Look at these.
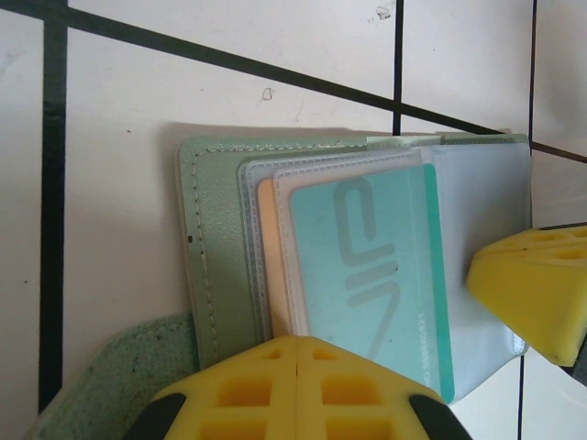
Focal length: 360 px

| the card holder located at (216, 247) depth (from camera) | 8.5 centimeters |
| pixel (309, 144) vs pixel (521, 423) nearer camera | pixel (309, 144) |
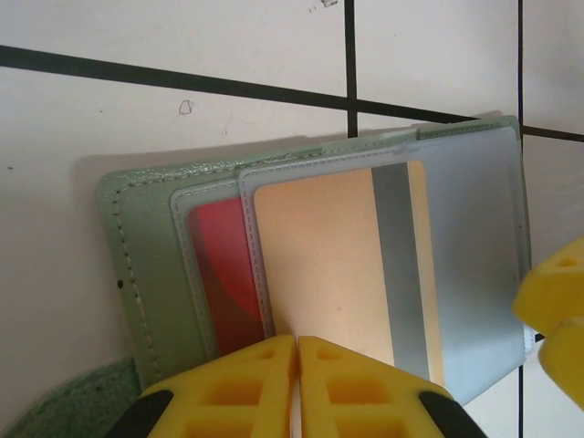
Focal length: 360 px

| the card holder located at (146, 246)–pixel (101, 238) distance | 0.9 centimeters |
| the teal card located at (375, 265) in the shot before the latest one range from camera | 10.7 centimeters |
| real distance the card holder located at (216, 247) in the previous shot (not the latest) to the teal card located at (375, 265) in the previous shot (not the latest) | 4.8 centimeters |
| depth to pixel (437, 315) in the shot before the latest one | 12.5 centimeters |
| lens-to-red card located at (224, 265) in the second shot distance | 8.5 centimeters |
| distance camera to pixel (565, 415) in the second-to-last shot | 21.4 centimeters |
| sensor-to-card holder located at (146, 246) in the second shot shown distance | 7.8 centimeters |
